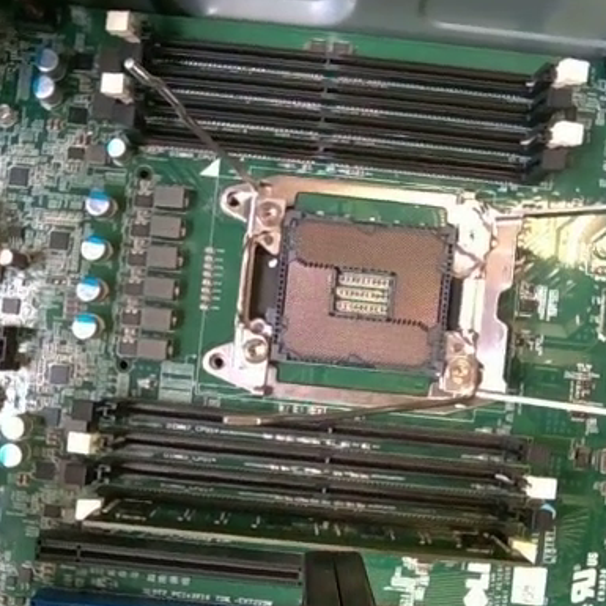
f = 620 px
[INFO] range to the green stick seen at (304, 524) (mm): 202
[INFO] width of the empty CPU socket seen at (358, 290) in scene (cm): 5.7
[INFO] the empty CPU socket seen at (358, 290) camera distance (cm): 21.5
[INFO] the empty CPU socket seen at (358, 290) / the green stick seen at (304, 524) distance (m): 0.081
